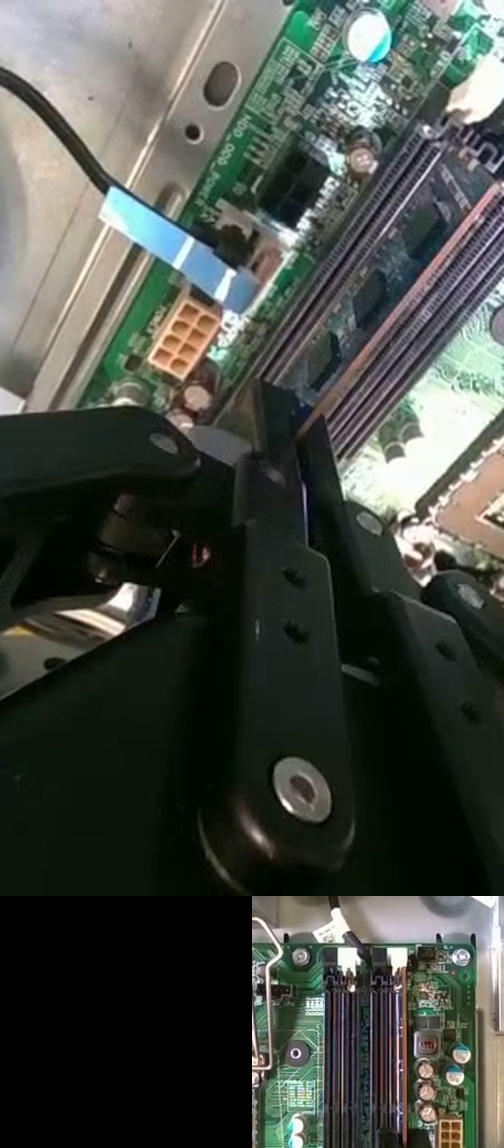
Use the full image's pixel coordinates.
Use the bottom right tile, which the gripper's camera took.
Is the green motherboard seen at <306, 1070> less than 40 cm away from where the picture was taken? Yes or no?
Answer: yes
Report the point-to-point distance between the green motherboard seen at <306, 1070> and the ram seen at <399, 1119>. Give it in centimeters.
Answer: 4.7
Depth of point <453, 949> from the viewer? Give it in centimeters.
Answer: 19.7
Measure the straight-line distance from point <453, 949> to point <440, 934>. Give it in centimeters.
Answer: 1.4
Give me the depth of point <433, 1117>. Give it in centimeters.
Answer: 18.4
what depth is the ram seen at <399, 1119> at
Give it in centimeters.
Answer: 18.3
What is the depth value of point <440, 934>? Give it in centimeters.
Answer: 20.7
